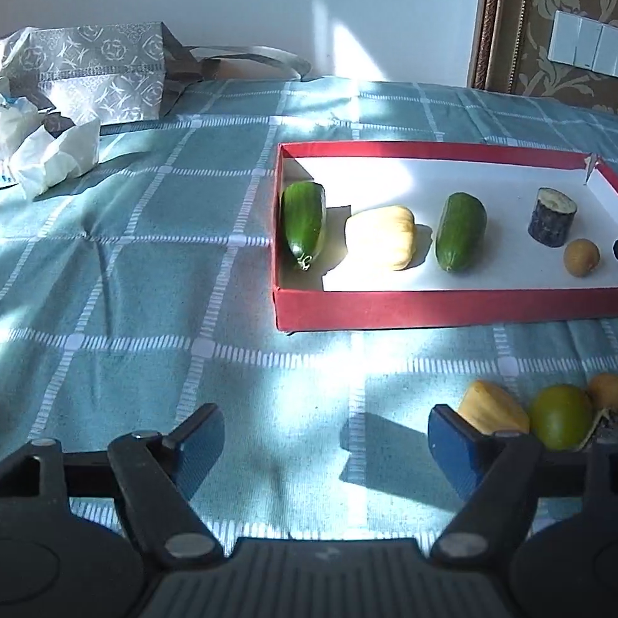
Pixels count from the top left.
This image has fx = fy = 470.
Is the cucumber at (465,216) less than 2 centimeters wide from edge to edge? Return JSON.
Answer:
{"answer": false}
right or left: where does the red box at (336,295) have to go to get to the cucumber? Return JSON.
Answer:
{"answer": "right"}
